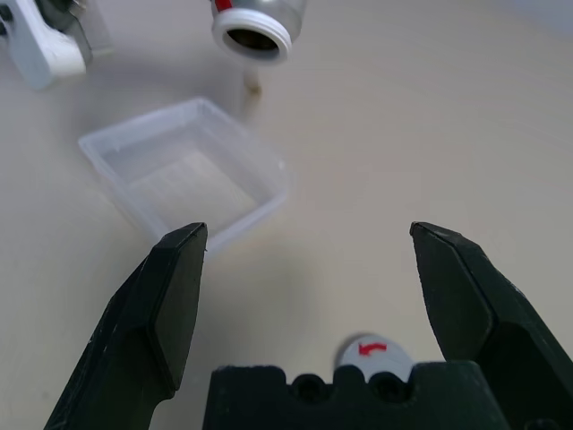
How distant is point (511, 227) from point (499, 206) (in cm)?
2.5

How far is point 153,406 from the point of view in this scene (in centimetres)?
8.3

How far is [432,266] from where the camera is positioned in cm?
10.6

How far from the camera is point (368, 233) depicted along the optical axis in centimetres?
27.2

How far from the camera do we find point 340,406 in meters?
0.055

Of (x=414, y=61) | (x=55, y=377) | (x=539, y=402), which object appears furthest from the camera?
(x=414, y=61)

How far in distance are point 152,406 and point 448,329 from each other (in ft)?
0.256

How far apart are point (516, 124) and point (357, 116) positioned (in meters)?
0.208

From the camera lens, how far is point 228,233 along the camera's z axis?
24.1cm

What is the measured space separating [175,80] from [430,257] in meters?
0.338

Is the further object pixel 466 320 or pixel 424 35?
pixel 424 35

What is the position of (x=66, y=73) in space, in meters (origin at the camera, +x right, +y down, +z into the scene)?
(-0.099, -0.065, 0.160)

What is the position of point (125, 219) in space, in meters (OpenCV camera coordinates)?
(-0.108, 0.004, 0.243)

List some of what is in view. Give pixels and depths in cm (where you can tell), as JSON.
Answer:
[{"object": "flat grey round cap", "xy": [376, 350], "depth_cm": 20.6}, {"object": "clear box", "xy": [183, 170]}, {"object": "bottle", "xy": [255, 17], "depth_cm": 19.9}]

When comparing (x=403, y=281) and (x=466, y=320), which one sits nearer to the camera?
(x=466, y=320)

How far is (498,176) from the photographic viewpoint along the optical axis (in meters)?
0.349

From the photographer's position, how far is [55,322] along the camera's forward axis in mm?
191

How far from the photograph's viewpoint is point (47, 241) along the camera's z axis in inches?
8.73
